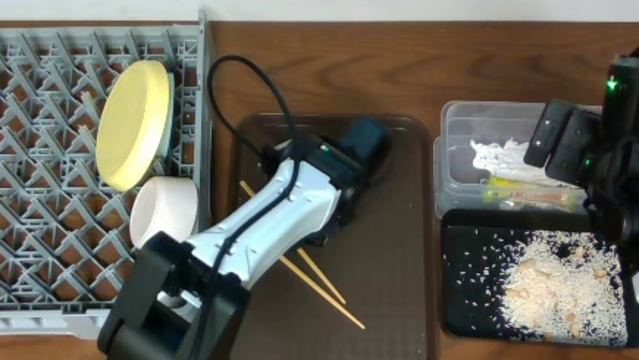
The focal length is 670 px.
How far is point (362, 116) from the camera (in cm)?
73.0
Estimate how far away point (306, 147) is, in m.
0.66
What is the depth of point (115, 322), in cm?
53.2
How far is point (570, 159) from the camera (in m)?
0.63
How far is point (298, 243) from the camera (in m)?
0.83
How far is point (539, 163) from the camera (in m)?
0.67
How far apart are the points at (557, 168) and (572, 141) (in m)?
0.03
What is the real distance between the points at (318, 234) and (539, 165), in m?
0.28
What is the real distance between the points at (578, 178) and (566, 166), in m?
0.02
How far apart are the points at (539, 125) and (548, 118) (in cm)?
1.0
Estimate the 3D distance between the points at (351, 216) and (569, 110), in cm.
29.1
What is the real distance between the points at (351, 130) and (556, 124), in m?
0.20
